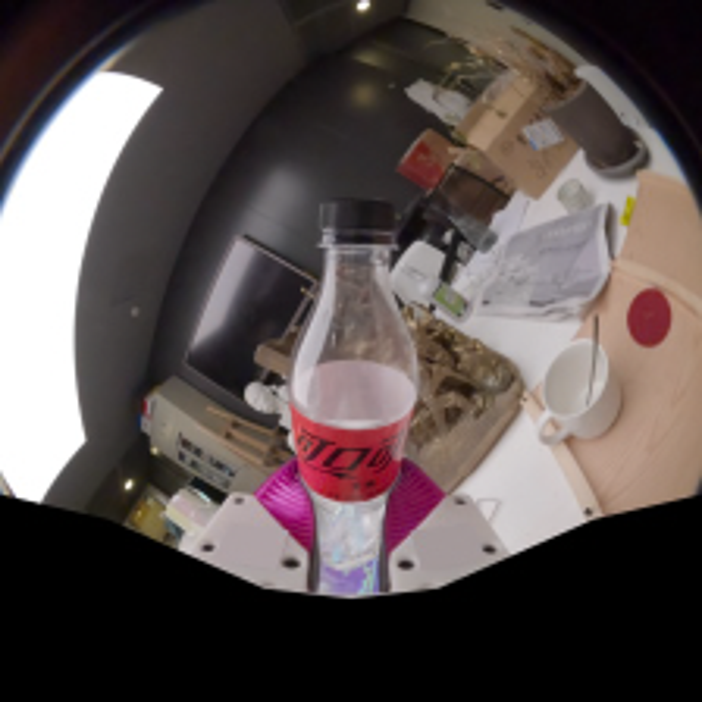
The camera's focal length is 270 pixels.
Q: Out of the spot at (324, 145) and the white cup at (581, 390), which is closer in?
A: The white cup at (581, 390).
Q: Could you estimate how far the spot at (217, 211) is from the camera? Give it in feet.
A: About 6.9 feet.
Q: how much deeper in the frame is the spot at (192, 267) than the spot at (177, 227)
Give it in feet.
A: About 1.2 feet.
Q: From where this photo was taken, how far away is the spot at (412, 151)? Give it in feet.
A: About 5.0 feet.
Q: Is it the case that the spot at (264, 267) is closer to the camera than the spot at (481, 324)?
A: No.
